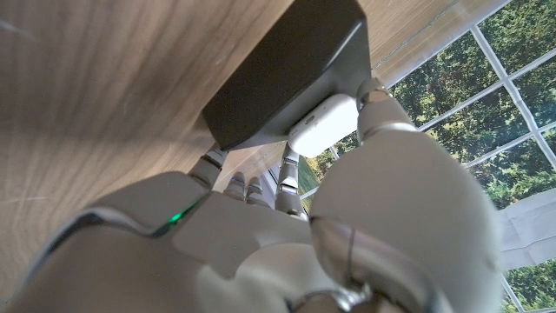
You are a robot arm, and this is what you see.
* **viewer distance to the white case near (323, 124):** 13.8cm.
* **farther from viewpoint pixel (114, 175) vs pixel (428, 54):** Pixel (428, 54).
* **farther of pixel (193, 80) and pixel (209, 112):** Pixel (209, 112).
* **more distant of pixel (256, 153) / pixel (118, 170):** Pixel (256, 153).
